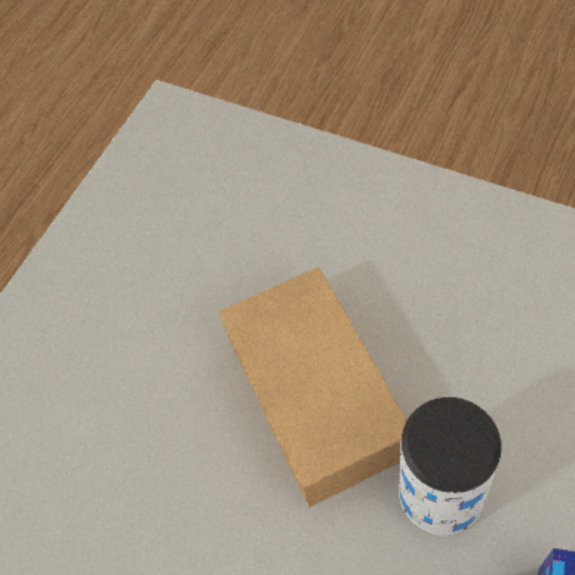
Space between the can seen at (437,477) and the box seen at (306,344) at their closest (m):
0.004
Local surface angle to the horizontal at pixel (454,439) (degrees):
0
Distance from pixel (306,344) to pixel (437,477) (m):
0.175
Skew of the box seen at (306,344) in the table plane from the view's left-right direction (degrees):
66
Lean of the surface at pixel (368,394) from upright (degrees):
90
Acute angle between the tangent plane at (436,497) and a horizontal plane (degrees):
89
